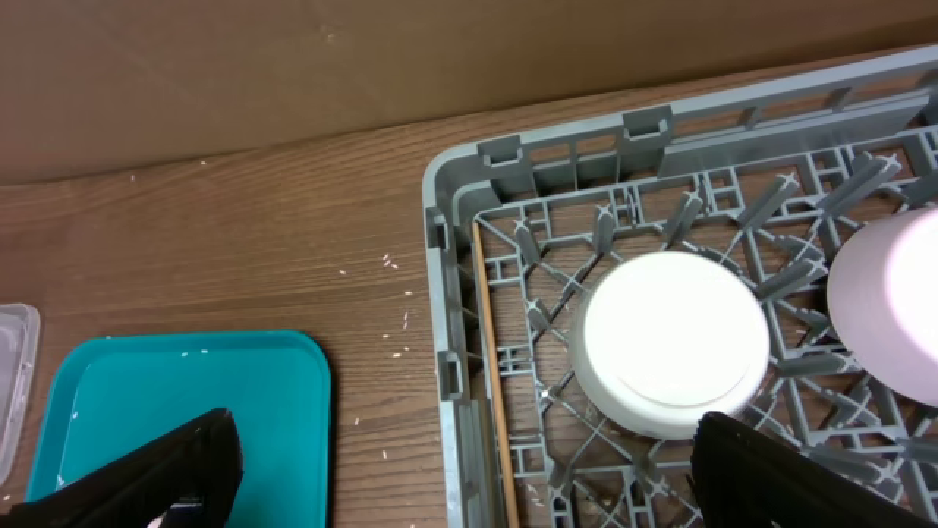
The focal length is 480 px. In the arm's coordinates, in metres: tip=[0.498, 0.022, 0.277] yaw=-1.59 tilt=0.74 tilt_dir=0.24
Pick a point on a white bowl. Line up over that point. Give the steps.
White bowl: at (669, 330)
Spot straight below the gripper: (549, 410)
Error right in the image ≈ 0.073 m
Error up in the image ≈ 0.044 m
Image right, in the arm's axes = (cos(yaw), sin(yaw)) = (cos(-1.59), sin(-1.59)) = (-0.019, -1.000)
Image up, in the arm's axes = (-sin(yaw), cos(yaw)) = (1.000, -0.019)
Move = error right × image right + error up × image up = 0.073 × (-0.019, -1.000) + 0.044 × (1.000, -0.019) = (0.043, -0.074) m
Goal = tip + move = (0.498, 0.022) + (0.043, -0.074) = (0.541, -0.052) m
Length of the move = √(0.043² + (-0.074)²) = 0.086 m
Lined up to begin with (within 0.02 m)? 0.086 ≥ 0.02, so no
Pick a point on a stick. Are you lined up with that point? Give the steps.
Stick: at (477, 235)
Spot straight below the gripper: (549, 410)
Error right in the image ≈ -0.053 m
Error up in the image ≈ 0.137 m
Image right, in the arm's axes = (cos(yaw), sin(yaw)) = (cos(-1.59), sin(-1.59)) = (-0.019, -1.000)
Image up, in the arm's axes = (-sin(yaw), cos(yaw)) = (1.000, -0.019)
Move = error right × image right + error up × image up = -0.053 × (-0.019, -1.000) + 0.137 × (1.000, -0.019) = (0.138, 0.050) m
Goal = tip + move = (0.498, 0.022) + (0.138, 0.050) = (0.636, 0.072) m
Length of the move = √(0.138² + 0.050²) = 0.147 m
Lined up (within 0.02 m)? 0.147 ≥ 0.02, so no
